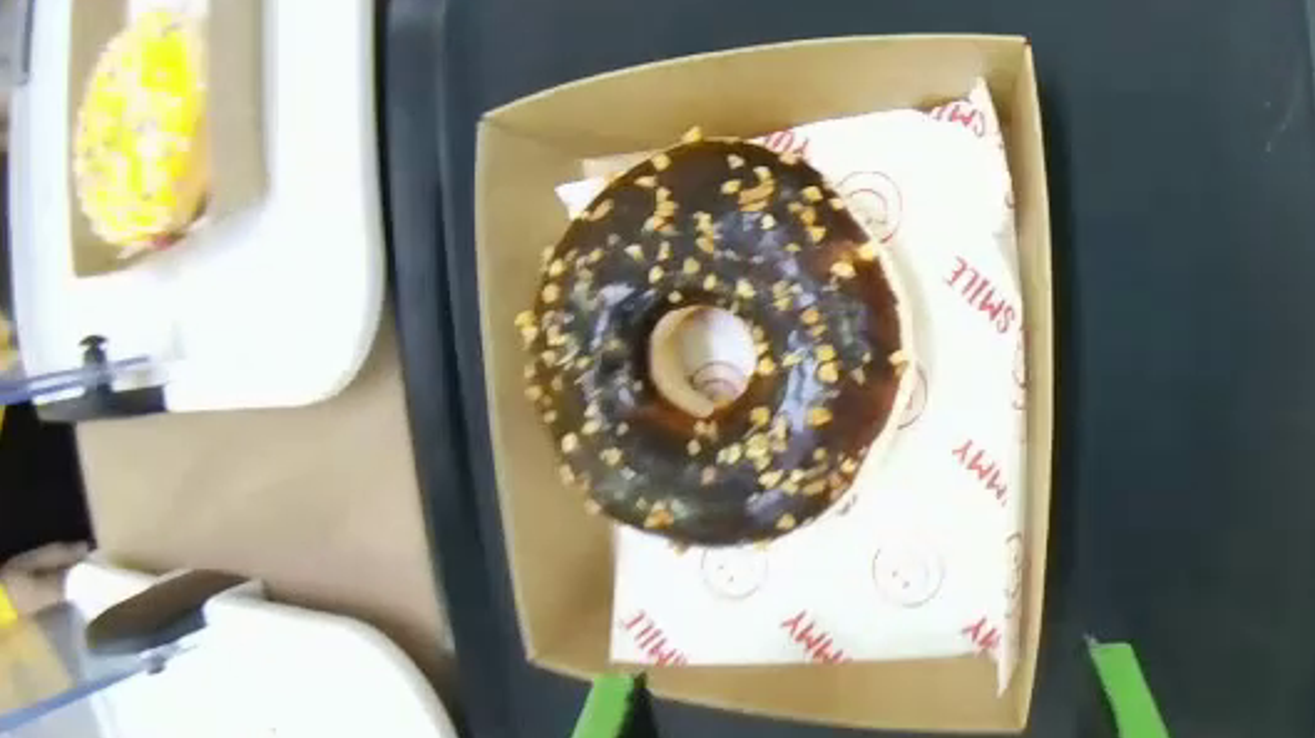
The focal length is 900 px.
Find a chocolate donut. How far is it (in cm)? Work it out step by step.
Location: (729, 224)
Edge pixels: (634, 168), (792, 528)
Size in the image = sqrt((792 - 634)**2 + (528 - 168)**2) = 393 px
Real size ~ 8.6 cm
Depth = focal length * real size / size in the image = 900 * 8.6 / 393 = 19.7 cm
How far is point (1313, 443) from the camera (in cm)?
18.3
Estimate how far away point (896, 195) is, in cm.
19.4
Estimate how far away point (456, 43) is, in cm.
24.3
